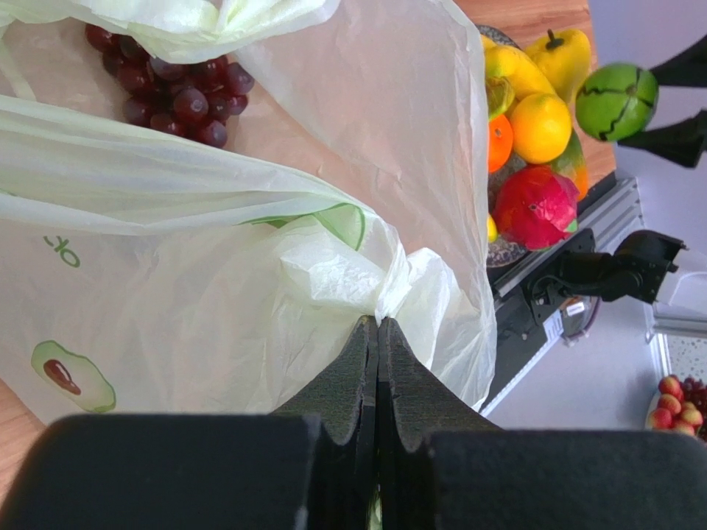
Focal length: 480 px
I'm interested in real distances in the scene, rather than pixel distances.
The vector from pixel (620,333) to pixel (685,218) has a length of 23 centimetres.
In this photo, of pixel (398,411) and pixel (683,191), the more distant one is pixel (683,191).
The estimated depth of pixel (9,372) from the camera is 28 centimetres.
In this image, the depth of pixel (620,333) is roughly 81 centimetres.
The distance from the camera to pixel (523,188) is 50 centimetres.
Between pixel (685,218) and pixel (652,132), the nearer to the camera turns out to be pixel (652,132).
